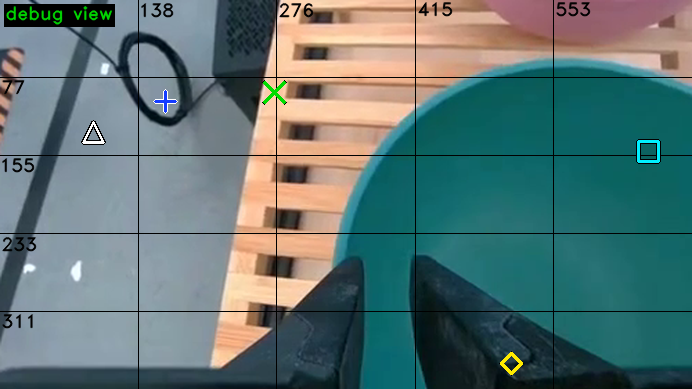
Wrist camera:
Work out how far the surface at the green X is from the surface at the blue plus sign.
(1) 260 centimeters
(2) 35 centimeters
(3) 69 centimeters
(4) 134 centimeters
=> 4
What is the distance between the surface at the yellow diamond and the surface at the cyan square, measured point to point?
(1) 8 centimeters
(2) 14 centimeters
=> 2
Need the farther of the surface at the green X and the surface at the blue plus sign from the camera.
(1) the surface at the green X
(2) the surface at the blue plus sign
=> 2
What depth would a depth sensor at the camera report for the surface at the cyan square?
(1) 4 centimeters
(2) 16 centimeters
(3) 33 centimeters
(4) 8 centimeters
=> 2
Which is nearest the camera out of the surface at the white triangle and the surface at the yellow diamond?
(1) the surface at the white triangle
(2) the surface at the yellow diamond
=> 2
